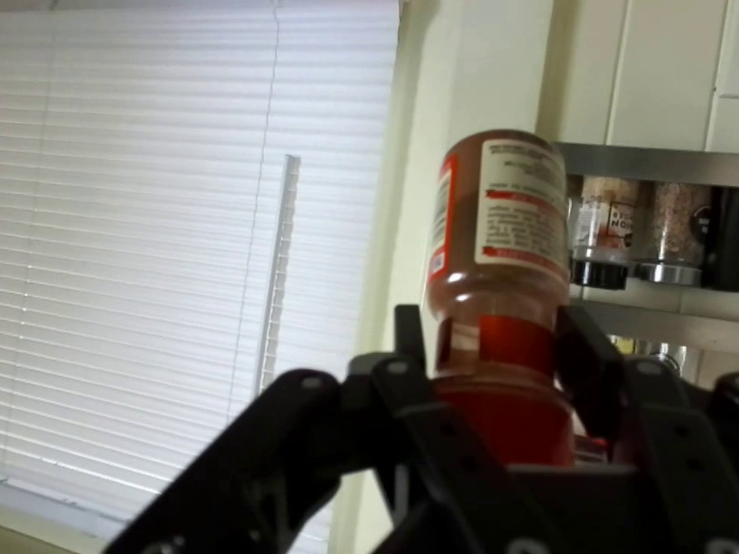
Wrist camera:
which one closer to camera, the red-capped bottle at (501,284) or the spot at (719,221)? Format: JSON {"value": "red-capped bottle at (501,284)"}
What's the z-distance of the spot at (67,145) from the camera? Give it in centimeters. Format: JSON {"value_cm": 85.3}
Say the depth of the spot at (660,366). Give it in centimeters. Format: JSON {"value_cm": 12.5}
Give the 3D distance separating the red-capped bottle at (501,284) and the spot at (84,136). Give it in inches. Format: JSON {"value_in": 33.4}
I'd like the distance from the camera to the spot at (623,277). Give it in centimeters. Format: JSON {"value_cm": 43.9}
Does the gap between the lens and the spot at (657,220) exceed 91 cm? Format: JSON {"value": false}
